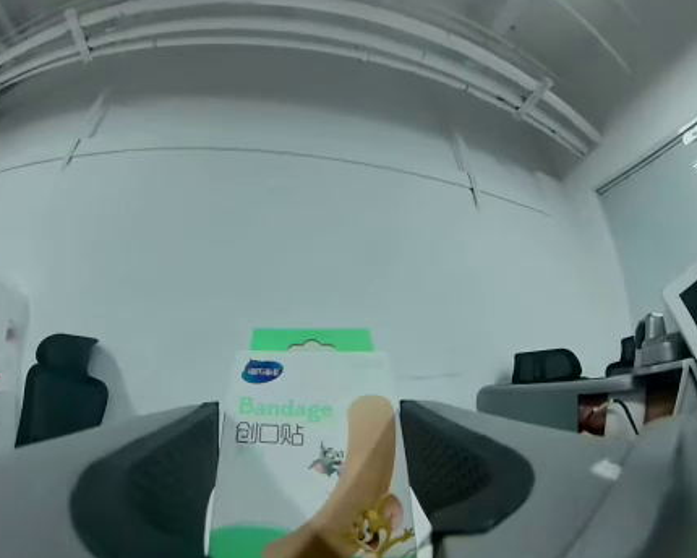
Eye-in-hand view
How far off is the bandage box near (310, 477) from whoever took this picture? Round it.
0.07 m

Tell me the distance from the viewpoint to the spot at (263, 206). Round it.
1.07 m

depth of the spot at (519, 247) relative to the spot at (263, 150), how much more
Round it.
0.34 m

Say whether the spot at (297, 255) sits closer to the lens than the spot at (368, 208) does.
yes

Report the depth value at the spot at (213, 182). Round it.
1.03 m

What distance is the spot at (524, 158) from the camera at? Round it.
2.03 m

